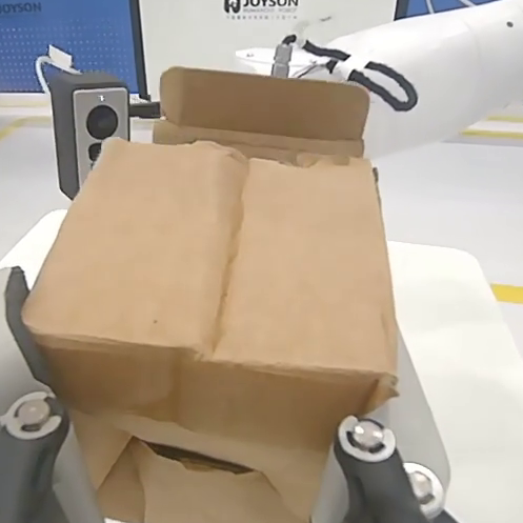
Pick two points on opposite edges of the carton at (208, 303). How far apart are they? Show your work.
Physical size ≈ 7.4 cm
Edge pixels: (34, 286), (395, 323)
Size in the image = sqrt((395 - 34)^2 + (323 - 286)^2) = 363 px
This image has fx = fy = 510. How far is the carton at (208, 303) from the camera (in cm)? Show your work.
Depth = focal length * physical size / size in the image = 510 * 7.4 / 363 = 10.4 cm
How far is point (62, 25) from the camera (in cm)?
293.1
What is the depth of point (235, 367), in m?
0.095
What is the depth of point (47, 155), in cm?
266.1
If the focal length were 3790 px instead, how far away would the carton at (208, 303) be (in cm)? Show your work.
Depth = focal length * physical size / size in the image = 3790 * 7.4 / 363 = 77.3 cm
